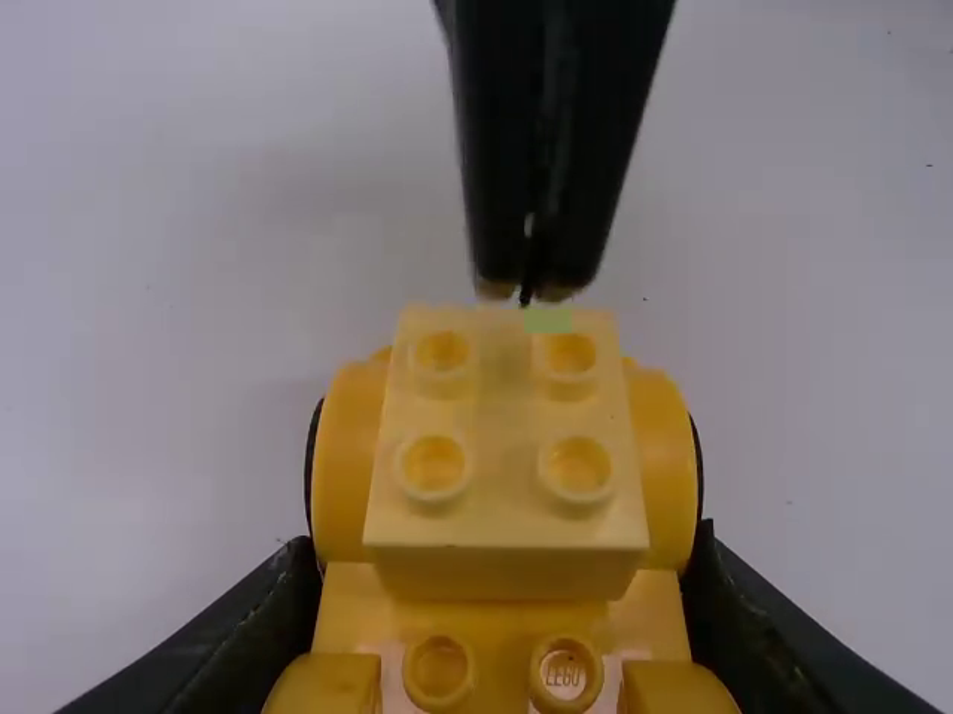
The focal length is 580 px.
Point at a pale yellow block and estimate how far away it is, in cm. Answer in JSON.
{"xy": [507, 507], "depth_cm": 6.6}
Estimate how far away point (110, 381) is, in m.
0.127
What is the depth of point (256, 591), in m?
0.070
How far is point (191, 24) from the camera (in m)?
0.229
